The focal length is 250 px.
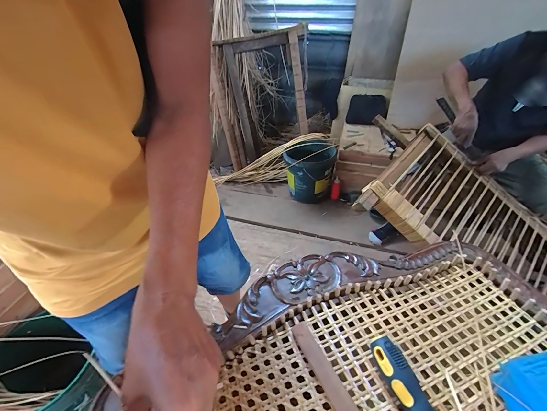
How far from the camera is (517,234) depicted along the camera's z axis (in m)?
1.013

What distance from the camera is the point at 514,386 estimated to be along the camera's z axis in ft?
0.712

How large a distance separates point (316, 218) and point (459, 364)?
1290 millimetres

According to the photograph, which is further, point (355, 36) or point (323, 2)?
point (355, 36)

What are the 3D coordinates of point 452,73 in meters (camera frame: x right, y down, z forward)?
(0.717, -0.526, 0.988)

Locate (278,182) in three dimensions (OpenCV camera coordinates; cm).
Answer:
(3.5, -16.2, 173.4)

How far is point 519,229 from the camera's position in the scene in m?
1.014

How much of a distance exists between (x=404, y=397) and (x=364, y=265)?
0.526 ft

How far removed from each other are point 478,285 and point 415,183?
1.004 metres

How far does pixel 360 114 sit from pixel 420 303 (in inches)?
58.31

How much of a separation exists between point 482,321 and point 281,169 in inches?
59.69

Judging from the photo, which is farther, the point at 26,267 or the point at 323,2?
the point at 323,2

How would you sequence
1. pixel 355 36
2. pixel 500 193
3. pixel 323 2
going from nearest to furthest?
pixel 500 193
pixel 323 2
pixel 355 36

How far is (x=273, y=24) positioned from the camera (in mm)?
1455

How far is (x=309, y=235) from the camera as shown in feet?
4.738

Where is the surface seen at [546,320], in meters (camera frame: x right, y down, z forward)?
(0.312, 0.131, 0.282)

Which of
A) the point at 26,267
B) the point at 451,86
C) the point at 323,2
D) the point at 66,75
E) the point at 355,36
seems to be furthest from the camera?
the point at 355,36

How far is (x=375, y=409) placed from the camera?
235 mm

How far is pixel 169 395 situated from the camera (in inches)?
7.56

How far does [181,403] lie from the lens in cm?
19.0

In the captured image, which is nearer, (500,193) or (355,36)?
(500,193)

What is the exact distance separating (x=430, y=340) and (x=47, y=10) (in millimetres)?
437

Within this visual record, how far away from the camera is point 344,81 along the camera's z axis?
5.352 ft
